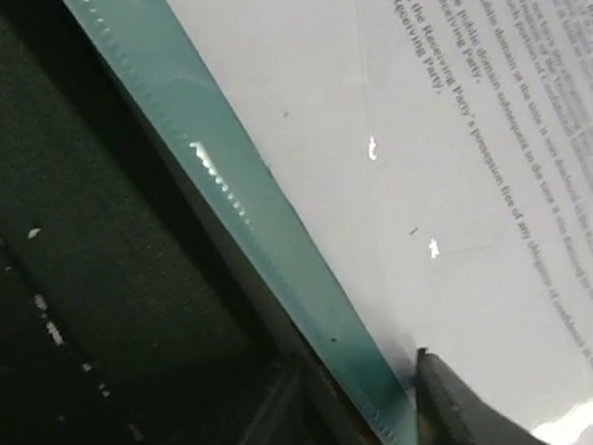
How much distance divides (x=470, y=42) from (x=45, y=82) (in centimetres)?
10.0

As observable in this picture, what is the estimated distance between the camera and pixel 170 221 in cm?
12.5

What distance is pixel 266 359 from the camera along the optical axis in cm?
13.3

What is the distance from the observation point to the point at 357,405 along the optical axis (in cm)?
14.0

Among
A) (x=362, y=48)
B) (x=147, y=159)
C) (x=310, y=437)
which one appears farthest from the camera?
(x=362, y=48)

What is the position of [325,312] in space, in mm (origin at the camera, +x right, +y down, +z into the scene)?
(6, 20, 138)

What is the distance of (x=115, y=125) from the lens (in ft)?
0.402

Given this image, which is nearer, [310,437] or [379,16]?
[310,437]

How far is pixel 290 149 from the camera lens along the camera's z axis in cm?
13.7

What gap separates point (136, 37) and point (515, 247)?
0.344 ft

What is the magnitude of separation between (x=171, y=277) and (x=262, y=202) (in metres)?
0.025

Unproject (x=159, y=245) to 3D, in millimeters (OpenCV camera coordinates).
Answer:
(-26, 5, 123)

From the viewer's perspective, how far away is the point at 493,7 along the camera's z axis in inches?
6.49

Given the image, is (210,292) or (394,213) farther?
(394,213)

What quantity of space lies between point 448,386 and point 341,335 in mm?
32

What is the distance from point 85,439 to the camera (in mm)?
116

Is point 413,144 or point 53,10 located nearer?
point 53,10

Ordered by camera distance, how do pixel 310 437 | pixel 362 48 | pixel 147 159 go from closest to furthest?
1. pixel 310 437
2. pixel 147 159
3. pixel 362 48

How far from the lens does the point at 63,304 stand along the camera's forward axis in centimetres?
11.6

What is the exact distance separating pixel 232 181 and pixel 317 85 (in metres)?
0.029

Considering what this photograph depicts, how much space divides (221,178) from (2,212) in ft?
0.130

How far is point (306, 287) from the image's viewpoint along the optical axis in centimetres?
13.7

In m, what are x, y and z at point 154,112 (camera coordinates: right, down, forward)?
(-0.026, -0.020, 0.124)
